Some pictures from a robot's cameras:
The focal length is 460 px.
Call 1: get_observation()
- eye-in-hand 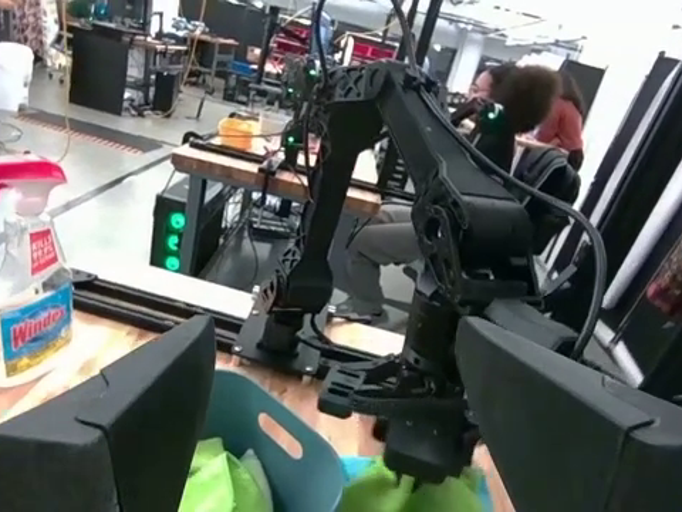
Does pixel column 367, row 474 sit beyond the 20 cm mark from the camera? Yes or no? Yes.
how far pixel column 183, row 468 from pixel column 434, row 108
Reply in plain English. A straight line from pixel column 183, row 468 to pixel column 434, row 108 would be 40.0 cm long.
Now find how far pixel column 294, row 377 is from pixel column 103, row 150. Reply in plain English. The 3D distance between pixel column 103, row 150 and pixel column 294, row 377 comes to 417.1 cm.
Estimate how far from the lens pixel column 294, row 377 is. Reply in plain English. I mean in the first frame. The distance between the camera and pixel column 294, row 377 comes out to 66.4 cm.
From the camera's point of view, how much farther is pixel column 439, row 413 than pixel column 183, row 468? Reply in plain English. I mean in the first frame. With pixel column 183, row 468 set to zero depth, pixel column 439, row 413 sits at 27.1 cm.
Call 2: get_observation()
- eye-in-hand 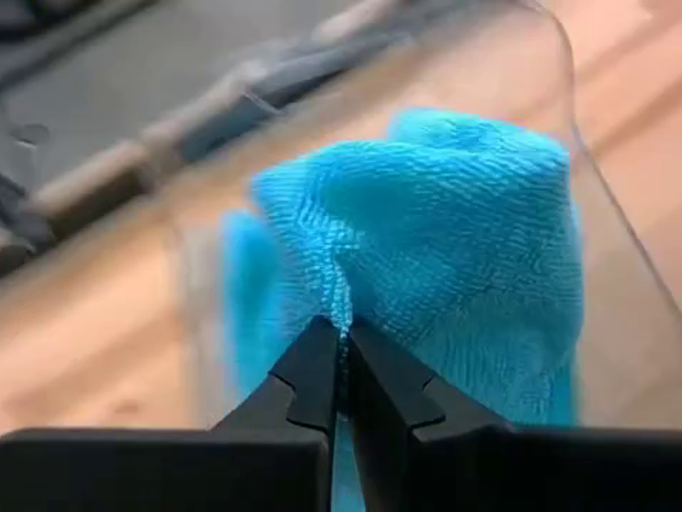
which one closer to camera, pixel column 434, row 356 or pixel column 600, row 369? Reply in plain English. The nearer to the camera, of pixel column 434, row 356 and pixel column 600, row 369, is pixel column 434, row 356.
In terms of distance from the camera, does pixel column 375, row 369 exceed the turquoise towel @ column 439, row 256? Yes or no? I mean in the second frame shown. No.
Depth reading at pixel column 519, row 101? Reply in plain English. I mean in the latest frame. In camera coordinates, pixel column 519, row 101 has a depth of 30.7 cm.
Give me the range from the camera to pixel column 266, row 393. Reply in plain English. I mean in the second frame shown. Pixel column 266, row 393 is at a depth of 6.7 cm.
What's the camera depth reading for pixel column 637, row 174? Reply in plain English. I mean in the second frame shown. From the look of it, pixel column 637, row 174 is 28.4 cm from the camera.
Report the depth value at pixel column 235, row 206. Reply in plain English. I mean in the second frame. From the lens, pixel column 235, row 206 is about 29.0 cm away.
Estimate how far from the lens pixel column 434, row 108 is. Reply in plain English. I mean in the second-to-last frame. From the lens, pixel column 434, row 108 is about 42.6 cm away.
